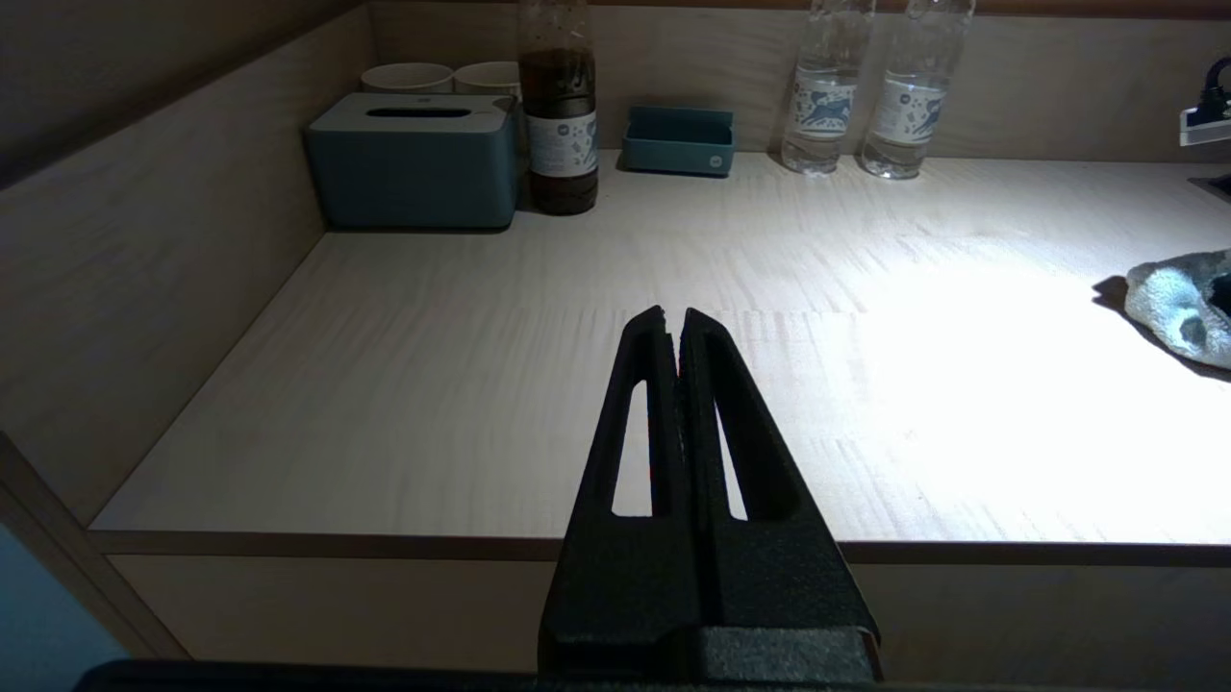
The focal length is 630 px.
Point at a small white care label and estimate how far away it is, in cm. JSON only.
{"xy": [562, 137], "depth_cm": 54.0}
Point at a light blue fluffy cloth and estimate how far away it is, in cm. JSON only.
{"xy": [1177, 296], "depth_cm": 45.3}
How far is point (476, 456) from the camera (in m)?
0.350
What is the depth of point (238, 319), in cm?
43.2
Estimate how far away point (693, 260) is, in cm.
52.4
